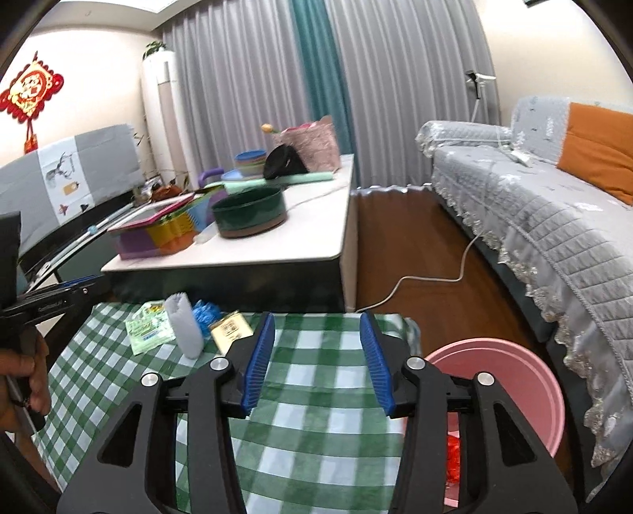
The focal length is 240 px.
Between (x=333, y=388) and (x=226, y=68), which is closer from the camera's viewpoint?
(x=333, y=388)

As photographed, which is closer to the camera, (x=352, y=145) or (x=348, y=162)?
(x=348, y=162)

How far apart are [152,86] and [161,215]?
200.7 cm

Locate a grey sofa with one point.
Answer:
[533, 213]

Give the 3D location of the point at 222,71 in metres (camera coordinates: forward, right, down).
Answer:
(1.657, -0.890, -1.783)

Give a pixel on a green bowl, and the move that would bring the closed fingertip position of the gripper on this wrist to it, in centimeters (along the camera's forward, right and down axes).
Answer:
[249,211], offset (26.5, -11.4, -11.8)

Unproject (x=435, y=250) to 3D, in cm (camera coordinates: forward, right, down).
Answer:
(103.3, 55.2, -4.3)

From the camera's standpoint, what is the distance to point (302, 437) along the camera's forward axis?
0.655ft

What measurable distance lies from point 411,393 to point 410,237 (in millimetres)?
1218

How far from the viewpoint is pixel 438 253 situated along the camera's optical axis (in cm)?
100.7

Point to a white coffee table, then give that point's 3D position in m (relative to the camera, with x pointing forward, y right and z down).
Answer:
[309,233], at (0.385, -0.011, -0.041)

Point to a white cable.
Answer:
[435,279]

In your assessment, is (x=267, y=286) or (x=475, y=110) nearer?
(x=267, y=286)

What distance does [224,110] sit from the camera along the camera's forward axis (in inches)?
74.16

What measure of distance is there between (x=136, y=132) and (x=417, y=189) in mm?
2493

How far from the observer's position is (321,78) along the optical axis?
160.8 centimetres

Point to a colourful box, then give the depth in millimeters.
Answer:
(162, 233), 387 millimeters

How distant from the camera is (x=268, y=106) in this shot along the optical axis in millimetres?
1836

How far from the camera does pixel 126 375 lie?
0.277 m

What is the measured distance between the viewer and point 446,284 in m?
0.819

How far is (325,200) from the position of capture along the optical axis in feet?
1.750

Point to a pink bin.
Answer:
(510, 391)

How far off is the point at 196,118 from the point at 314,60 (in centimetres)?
123.9
